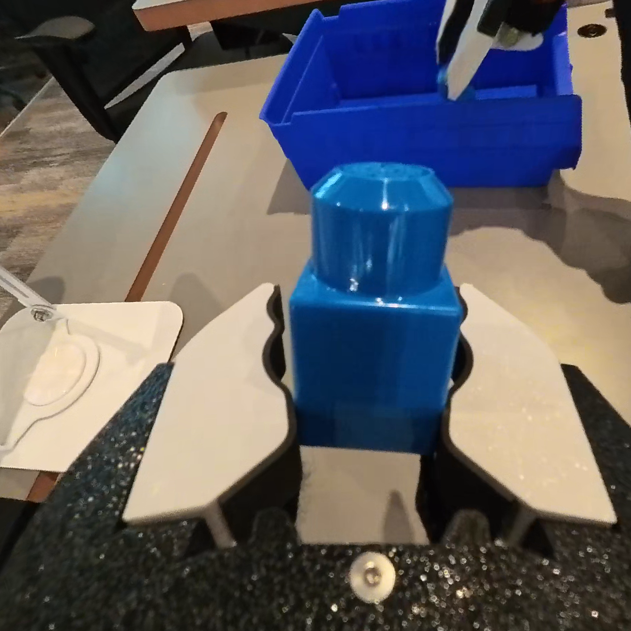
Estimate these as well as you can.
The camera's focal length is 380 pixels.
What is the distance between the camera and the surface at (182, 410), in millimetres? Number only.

83

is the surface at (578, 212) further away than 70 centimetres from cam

no

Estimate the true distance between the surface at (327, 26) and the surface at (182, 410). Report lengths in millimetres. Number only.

539

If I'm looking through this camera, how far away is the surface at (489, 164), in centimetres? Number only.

34.5

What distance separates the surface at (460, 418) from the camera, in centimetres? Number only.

7.3

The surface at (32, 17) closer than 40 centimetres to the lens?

no

